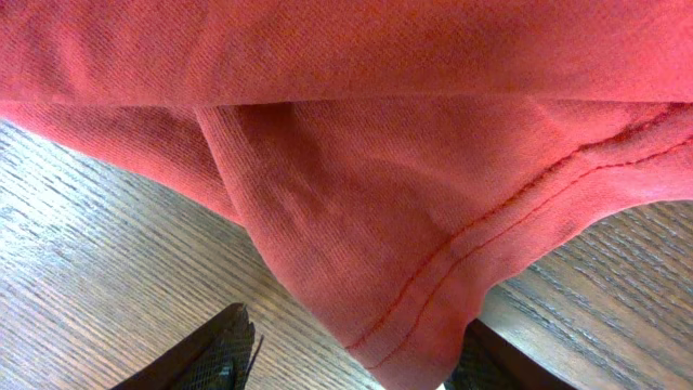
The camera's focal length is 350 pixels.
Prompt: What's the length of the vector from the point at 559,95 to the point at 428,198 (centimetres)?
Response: roughly 3.6 centimetres

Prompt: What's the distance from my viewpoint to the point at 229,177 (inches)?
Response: roughly 3.3 inches

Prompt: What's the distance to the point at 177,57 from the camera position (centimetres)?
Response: roughly 7.8 centimetres

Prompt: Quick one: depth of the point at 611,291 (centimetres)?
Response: roughly 9.3 centimetres

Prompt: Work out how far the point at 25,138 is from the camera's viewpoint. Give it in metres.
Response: roughly 0.105 metres

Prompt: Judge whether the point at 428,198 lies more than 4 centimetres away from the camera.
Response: yes

